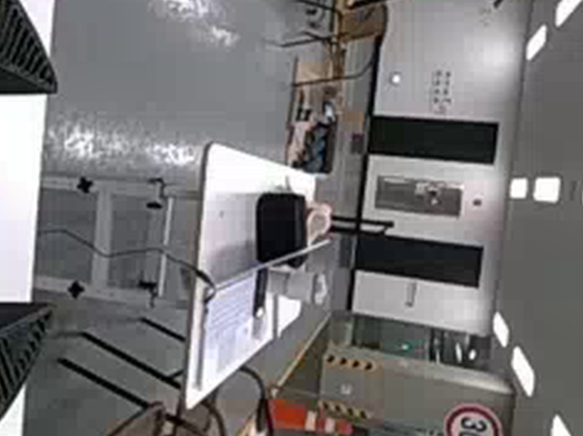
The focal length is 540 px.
Query: Can you tell how far point 537,236 is from the camera (m)?
Result: 7.55 metres.
Query: Distance from point 326,60 to point 499,414 (m)?
Result: 5.48 metres.
Query: For the log: distance between point 209,139 and point 549,75 (m)?
Result: 6.59 metres.
Query: Depth order question: does point 209,139 come after point 549,75 going away from the camera? True or false?
Result: False.
Query: What's the depth of point 499,414 in this frame (m)?
Result: 7.81 metres.
Query: Estimate how far from the lens point 326,60 is. Answer in m.
Result: 5.68 metres.
Query: Camera-to-point 425,85 range (m)?
Result: 9.95 metres.
